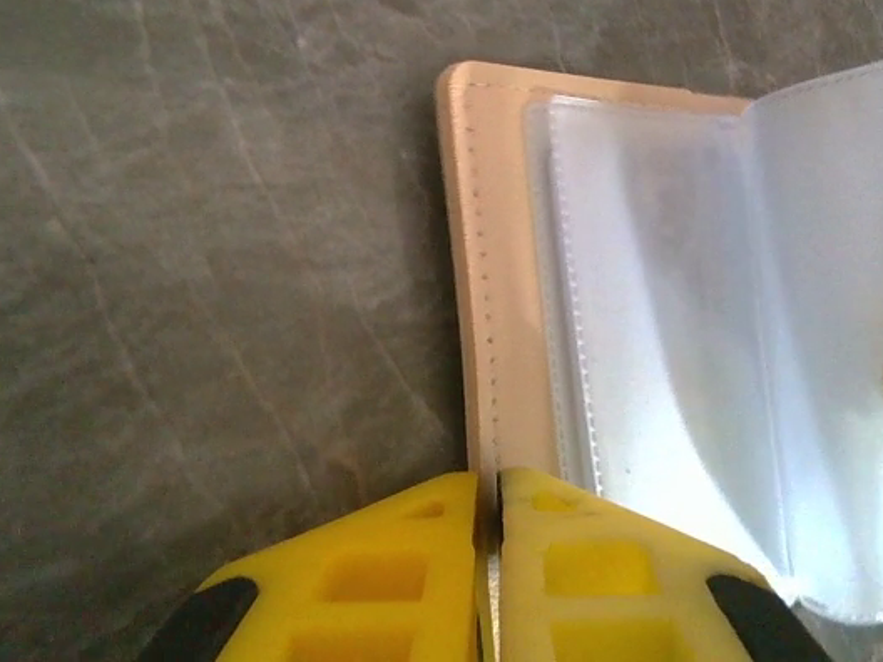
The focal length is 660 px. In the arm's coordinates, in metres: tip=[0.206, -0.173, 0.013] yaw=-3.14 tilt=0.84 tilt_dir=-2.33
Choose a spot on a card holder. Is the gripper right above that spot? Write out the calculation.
Card holder: pixel (484, 280)
Going straight down, the gripper lands at: (476, 499)
Error right in the image ≈ -0.002 m
Error up in the image ≈ 0.032 m
Image right, in the arm's axes = (cos(yaw), sin(yaw)) = (cos(-3.14), sin(-3.14)) = (-1.000, -0.002)
Image up, in the arm's axes = (-sin(yaw), cos(yaw)) = (0.002, -1.000)
Move = error right · image right + error up · image up = -0.002 · (-1.000, -0.002) + 0.032 · (0.002, -1.000) = (0.002, -0.032) m
Goal = tip + move = (0.206, -0.173) + (0.002, -0.032) = (0.208, -0.205) m
Length of the move = √(0.002² + (-0.032)²) = 0.032 m
Lined up (within 0.02 m)? 0.032 ≥ 0.02, so no
